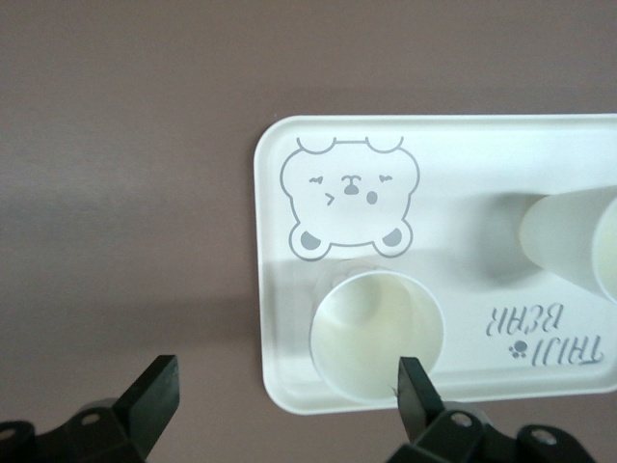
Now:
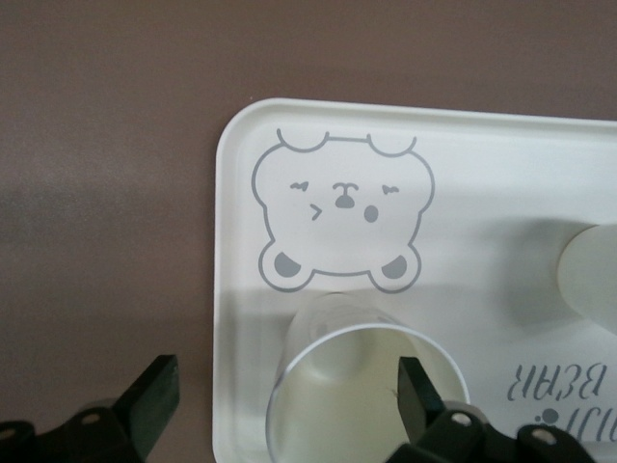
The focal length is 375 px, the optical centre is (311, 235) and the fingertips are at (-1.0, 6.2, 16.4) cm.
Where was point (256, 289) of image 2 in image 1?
[288, 260]
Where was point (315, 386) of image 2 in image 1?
[337, 330]
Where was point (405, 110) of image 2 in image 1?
[393, 117]
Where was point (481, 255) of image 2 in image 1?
[459, 224]
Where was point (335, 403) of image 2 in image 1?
[353, 341]
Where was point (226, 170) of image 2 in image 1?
[261, 172]
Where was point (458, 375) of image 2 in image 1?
[444, 318]
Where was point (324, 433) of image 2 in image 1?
[346, 360]
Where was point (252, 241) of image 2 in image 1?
[283, 224]
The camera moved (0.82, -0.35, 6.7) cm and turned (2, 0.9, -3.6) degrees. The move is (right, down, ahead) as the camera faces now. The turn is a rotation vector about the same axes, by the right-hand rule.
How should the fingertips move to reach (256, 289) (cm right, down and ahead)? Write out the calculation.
Same point in image 1: (288, 260)
Lens distortion: small
Corrected for the turn = (288, 260) rotated by (-2, -0.9, 3.6) degrees = (280, 272)
Disparity in x = 280 - 256 = 24 px
Pixels from centre = 280 - 311 = -31 px
Depth = (focal length * move right - pixels from centre * move ahead) / disparity = (375 * 0.82 - (-31) * 6.7) / 24 = (307.5 - (-207.7)) / 24 = 515.2 / 24 = 21.5 cm
Right of the camera = (x - centre x) * depth / focal length = (256 - 311) * 21.5 / 375 = -3.2 cm
Down from the camera = (y - centre y) * depth / focal length = (289 - 235) * 21.5 / 375 = 3.1 cm
Offset = (right, down, depth) - fingertips = (-3.2, 3.1, 21.5) - (-1.0, 6.2, 16.4) = (-2.2, -3.1, 5.1) cm
Between the fingers? no
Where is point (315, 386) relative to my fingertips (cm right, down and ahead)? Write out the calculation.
Same point in image 1: (337, 330)
Lens distortion: small
Corrected for the turn = (337, 330) rotated by (-2, -0.9, 3.6) degrees = (325, 345)
Disparity in y = 345 - 386 = -41 px
Pixels from centre = 345 - 235 = 110 px
Depth = (focal length * move down - pixels from centre * move ahead) / disparity = (375 * (-0.35) - 110 * 6.7) / (-41) = (-131.25 - 737) / (-41) = -868.25 / (-41) = 21.2 cm
Right of the camera = (x - centre x) * depth / focal length = (315 - 311) * 21.2 / 375 = 0.2 cm
Down from the camera = (y - centre y) * depth / focal length = (386 - 235) * 21.2 / 375 = 8.5 cm
Offset = (right, down, depth) - fingertips = (0.2, 8.5, 21.2) - (-1.0, 6.2, 16.4) = (1.2, 2.3, 4.8) cm
Between the fingers? no
